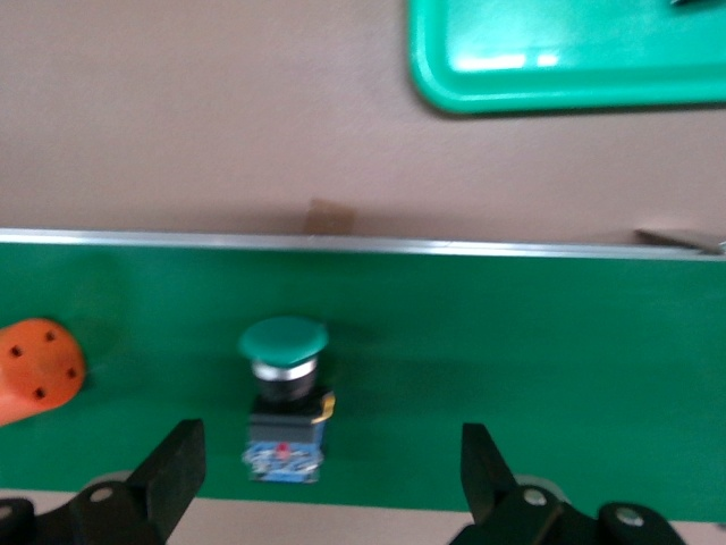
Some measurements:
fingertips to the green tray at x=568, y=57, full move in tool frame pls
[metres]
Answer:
right by 0.126 metres; up by 0.171 metres; forward by 0.100 metres
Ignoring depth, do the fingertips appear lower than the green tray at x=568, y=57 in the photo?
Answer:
yes
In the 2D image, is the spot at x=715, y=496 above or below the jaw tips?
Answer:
below
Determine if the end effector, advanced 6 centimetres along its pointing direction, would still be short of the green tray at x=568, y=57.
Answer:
yes
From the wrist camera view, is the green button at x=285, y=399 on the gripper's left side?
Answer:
yes
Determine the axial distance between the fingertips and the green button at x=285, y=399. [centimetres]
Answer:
4.1 centimetres
